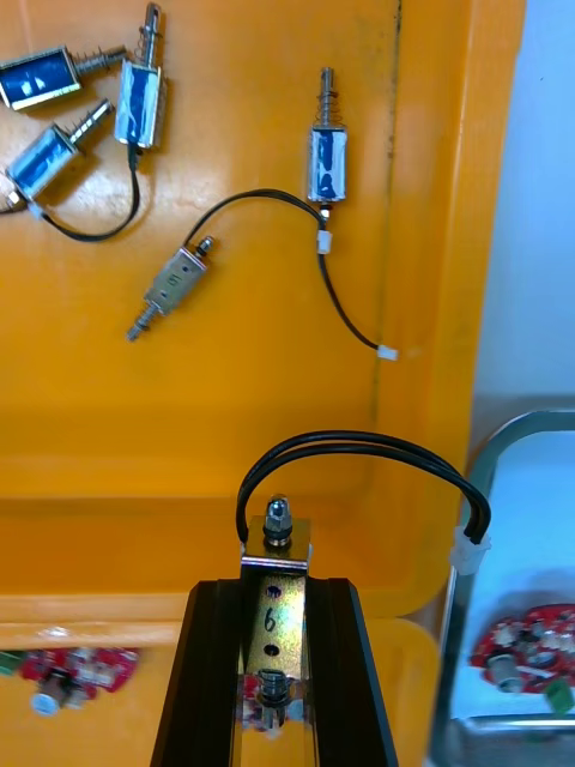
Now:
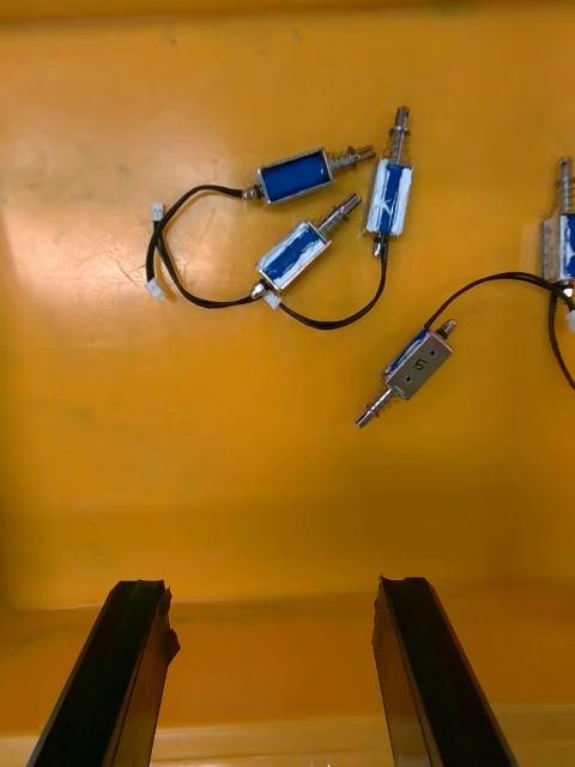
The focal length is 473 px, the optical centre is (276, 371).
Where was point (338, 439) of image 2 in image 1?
[115, 352]
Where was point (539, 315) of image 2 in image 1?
[308, 237]
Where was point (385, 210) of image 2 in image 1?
[130, 118]
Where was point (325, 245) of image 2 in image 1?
[72, 154]
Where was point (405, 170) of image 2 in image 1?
[151, 76]
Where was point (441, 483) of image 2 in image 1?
[218, 398]
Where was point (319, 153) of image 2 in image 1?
[59, 54]
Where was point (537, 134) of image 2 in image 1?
[301, 44]
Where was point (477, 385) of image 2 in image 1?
[248, 305]
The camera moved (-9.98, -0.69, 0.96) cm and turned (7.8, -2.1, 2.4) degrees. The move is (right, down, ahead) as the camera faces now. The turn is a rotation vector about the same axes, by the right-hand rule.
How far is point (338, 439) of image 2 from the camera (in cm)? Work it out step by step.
Match in image 1: (115, 352)
Lens distortion: small
Without the rotation = (115, 352) rotated by (-7.8, 2.1, -2.4) degrees = (134, 423)
Parallax in x = 134 - 338 = -204 px
Pixels from centre = 134 - 276 = -142 px
Depth = (focal length * move right - pixels from centre * move ahead) / parallax = (473 * (-9.98) - (-142) * 0.96) / (-204) = (-4720.54 - (-136.32)) / (-204) = -4584.22 / (-204) = 22.5 cm
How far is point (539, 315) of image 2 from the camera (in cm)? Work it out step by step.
Match in image 1: (308, 237)
Lens distortion: small
Without the rotation = (308, 237) rotated by (-7.8, 2.1, -2.4) degrees = (320, 303)
Parallax in x = 320 - 539 = -219 px
Pixels from centre = 320 - 276 = 44 px
Depth = (focal length * move right - pixels from centre * move ahead) / parallax = (473 * (-9.98) - 44 * 0.96) / (-219) = (-4720.54 - 42.24) / (-219) = -4762.78 / (-219) = 21.7 cm
